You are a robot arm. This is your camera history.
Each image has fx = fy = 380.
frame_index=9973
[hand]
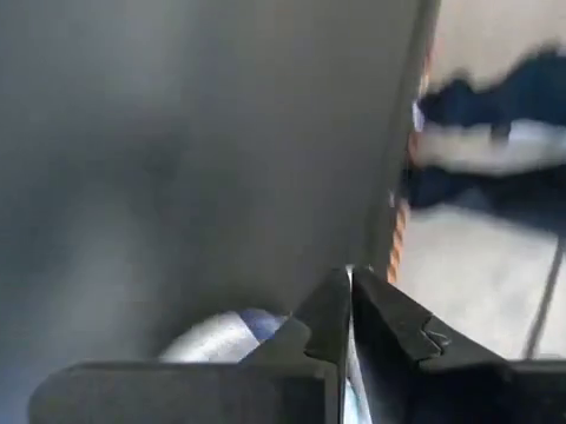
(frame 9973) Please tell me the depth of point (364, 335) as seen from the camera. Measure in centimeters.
8.5
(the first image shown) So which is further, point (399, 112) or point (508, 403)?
point (399, 112)
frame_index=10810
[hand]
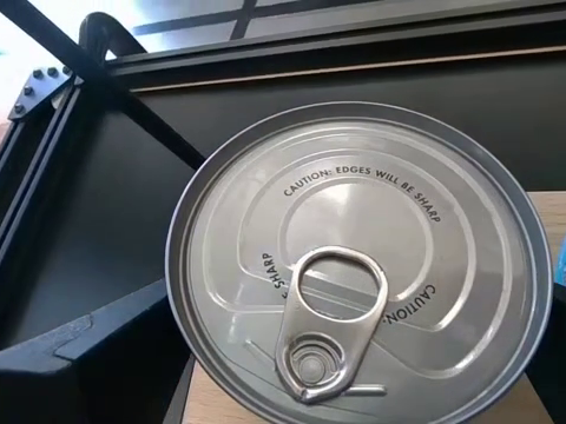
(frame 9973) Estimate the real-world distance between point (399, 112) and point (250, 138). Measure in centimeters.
7.9
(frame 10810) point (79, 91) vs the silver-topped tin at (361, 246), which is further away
point (79, 91)
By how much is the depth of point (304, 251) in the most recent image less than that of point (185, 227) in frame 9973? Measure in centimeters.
7.3
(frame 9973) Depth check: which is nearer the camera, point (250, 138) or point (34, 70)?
point (34, 70)
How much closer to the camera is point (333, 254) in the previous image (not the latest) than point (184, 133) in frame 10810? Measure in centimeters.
10.5
